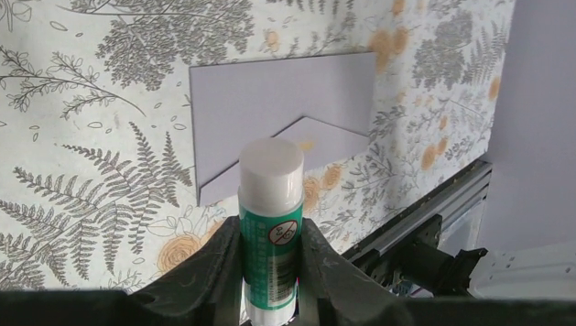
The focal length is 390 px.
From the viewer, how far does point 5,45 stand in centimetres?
20.0

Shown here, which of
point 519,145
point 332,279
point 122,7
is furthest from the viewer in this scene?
point 519,145

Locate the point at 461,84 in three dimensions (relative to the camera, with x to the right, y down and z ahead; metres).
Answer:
(0.259, -0.116, 0.596)

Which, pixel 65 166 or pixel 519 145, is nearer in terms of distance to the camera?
pixel 65 166

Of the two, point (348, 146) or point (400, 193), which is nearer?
point (348, 146)

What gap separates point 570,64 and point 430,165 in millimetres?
295

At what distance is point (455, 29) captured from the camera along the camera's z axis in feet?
1.75

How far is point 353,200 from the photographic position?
0.47 m

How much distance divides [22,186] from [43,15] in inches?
3.83

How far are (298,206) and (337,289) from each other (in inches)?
1.51

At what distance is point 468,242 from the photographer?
2.696 ft

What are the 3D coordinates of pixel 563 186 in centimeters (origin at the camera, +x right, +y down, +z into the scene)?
(49.5, 4.2, 71.6)

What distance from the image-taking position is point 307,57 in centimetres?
35.6

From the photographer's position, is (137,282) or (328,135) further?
(328,135)

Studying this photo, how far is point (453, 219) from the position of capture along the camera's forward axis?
725mm

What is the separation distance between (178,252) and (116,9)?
0.18m

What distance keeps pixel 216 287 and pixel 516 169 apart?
0.82 m

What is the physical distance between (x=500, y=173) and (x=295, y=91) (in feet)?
1.99

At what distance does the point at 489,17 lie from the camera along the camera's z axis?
596 millimetres

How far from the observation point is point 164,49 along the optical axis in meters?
0.26

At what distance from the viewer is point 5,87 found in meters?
0.20

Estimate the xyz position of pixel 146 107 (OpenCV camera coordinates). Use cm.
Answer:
(-9.6, -3.7, 26.3)

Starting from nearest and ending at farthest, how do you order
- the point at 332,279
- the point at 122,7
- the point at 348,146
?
the point at 332,279 < the point at 122,7 < the point at 348,146
